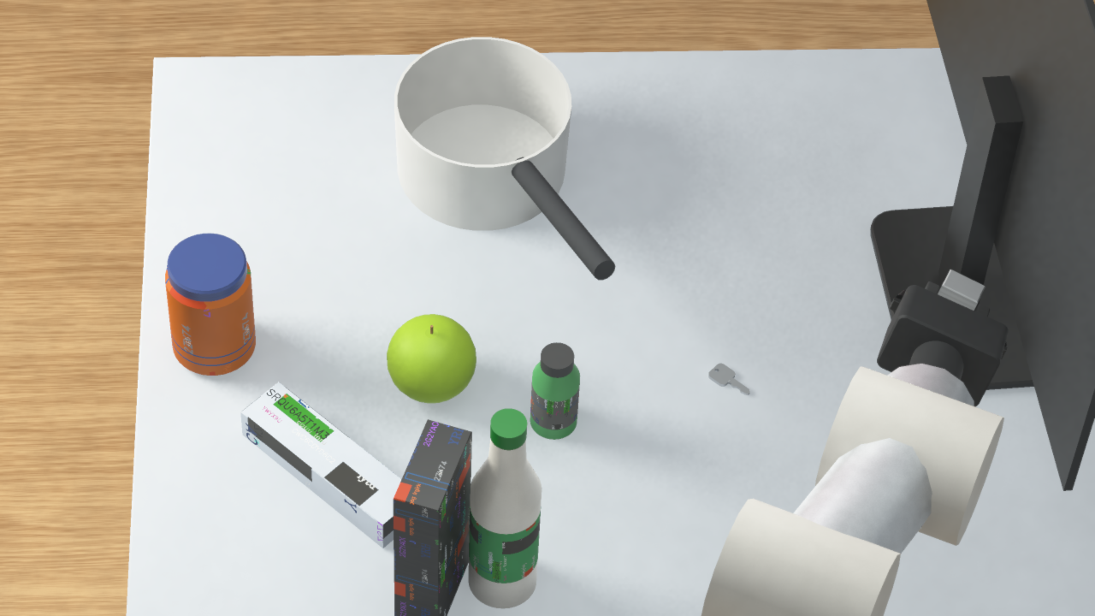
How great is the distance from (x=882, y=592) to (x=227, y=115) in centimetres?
111.3

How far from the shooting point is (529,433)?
2.594 m

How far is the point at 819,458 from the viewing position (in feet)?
8.492

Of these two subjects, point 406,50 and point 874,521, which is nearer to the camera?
point 874,521

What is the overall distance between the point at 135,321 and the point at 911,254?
4.048 feet

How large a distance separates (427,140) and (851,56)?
450 millimetres

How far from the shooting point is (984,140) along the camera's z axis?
2516mm

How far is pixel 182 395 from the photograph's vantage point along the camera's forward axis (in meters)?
2.607

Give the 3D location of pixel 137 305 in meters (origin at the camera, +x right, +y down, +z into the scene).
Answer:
(-0.521, -0.003, 3.618)

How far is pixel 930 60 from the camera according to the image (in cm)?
290.7

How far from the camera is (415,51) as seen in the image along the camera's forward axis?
3.914 meters

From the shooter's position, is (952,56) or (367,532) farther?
(952,56)

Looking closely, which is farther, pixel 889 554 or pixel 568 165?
pixel 568 165

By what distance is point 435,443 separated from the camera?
92.27 inches

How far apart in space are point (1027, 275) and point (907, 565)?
27.7 centimetres

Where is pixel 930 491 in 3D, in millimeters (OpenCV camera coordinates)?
(274, 131, 2036)

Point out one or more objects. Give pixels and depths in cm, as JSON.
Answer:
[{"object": "monitor", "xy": [1018, 200], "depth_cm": 251.6}, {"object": "bottle", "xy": [505, 518], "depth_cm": 236.7}]

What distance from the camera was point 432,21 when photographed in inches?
155.55
